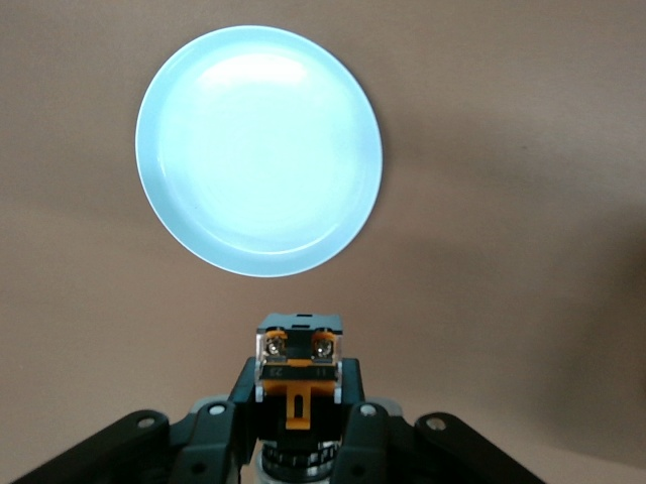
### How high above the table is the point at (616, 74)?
0.000 m

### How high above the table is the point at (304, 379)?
0.207 m

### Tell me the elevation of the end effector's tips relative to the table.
0.180 m

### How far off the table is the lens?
0.310 m

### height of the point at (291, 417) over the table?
0.211 m

